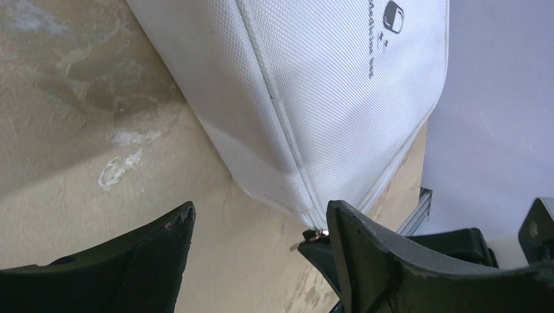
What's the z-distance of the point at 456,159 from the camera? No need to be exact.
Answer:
64 cm
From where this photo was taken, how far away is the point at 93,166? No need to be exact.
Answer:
17 cm
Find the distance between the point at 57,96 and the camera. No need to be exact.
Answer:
15 cm
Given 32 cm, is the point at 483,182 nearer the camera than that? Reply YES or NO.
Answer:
NO
